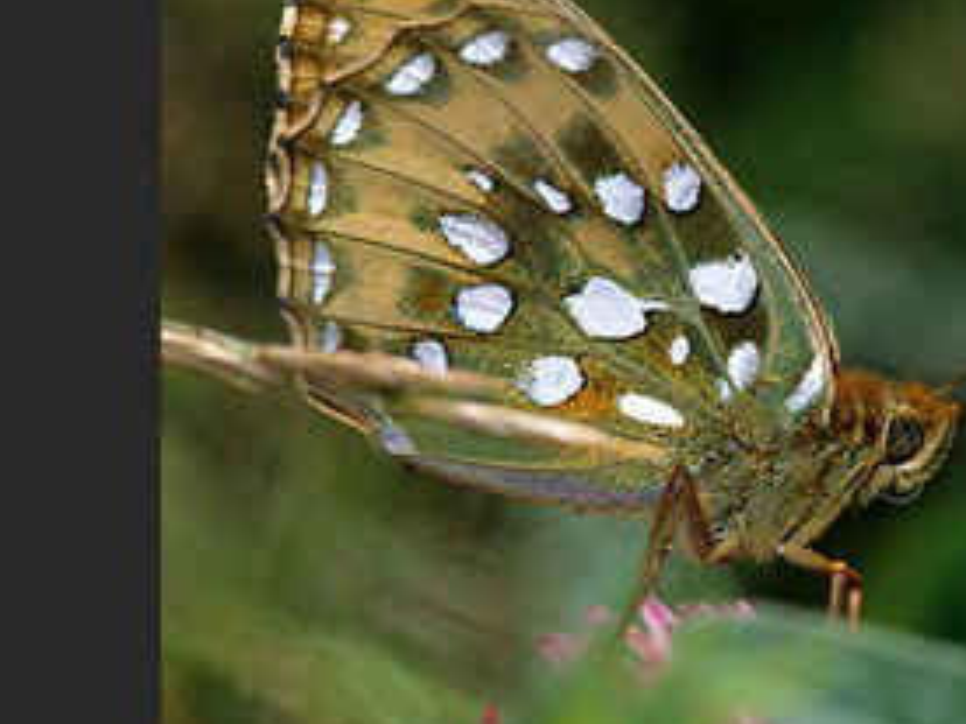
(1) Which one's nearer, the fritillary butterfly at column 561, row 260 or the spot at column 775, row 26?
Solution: It's the fritillary butterfly at column 561, row 260.
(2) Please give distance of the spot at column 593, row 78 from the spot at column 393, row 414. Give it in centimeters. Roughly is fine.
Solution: My estimate is 2 centimeters.
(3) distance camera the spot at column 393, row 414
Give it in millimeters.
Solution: 162 millimeters or so.
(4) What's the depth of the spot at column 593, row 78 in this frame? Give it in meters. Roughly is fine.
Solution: Roughly 0.17 meters.
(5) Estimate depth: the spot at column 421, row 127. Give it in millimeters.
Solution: Approximately 172 millimeters.
